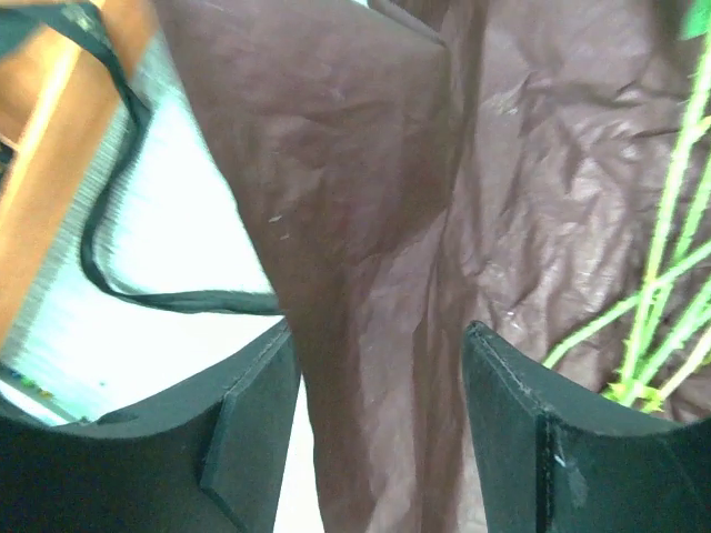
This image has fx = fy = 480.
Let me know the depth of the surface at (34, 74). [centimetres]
The depth is 30.8 centimetres.
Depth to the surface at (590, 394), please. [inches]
That's 3.3 inches.
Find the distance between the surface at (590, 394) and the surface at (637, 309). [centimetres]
About 21.3 centimetres, straight-line.
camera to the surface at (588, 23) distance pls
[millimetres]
260 millimetres.
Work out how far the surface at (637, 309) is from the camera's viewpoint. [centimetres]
26.1 centimetres, roughly.
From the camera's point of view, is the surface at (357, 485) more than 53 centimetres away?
No.
